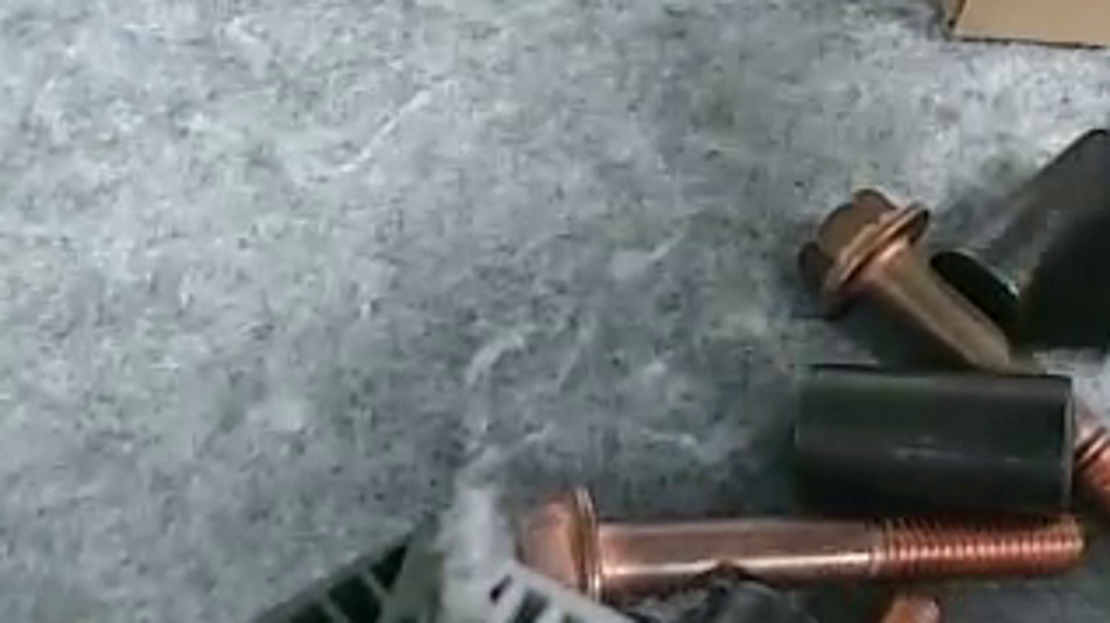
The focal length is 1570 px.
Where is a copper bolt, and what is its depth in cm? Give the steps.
Pixel: (600, 558)
Edge pixels: (519, 541), (1057, 572)
Size in the image = √((1057 − 519)² + (572 − 541)²) = 539 px
Physical size ≈ 6.9 cm
Depth = focal length × physical size / size in the image = 1570 × 6.9 / 539 = 20.1 cm
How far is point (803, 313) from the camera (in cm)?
22.8
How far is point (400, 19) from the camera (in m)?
0.258
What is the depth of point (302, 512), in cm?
20.8
